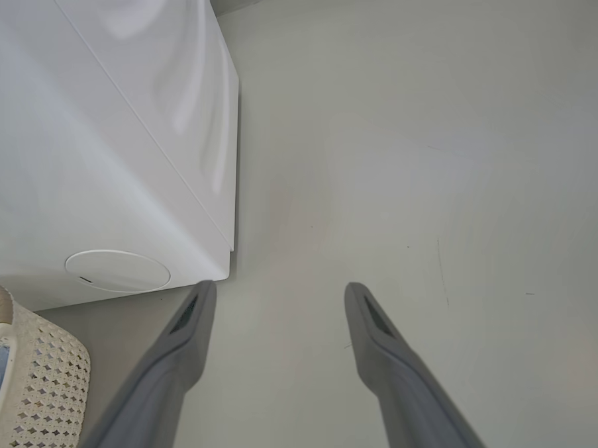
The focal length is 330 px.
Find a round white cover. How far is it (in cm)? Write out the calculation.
Position in the image: (118, 270)
Edge pixels: (64, 264), (170, 277)
Span in pixels = √((170 - 64)² + (277 - 264)²) = 107 px
True span ≈ 10.8 cm
Distance = focal length × true span / span in pixels = 330 × 10.8 / 107 = 33.3 cm
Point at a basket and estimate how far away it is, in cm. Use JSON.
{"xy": [46, 370], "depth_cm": 32.5}
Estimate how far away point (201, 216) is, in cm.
33.4
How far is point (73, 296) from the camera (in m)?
0.403
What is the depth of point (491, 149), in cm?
38.3
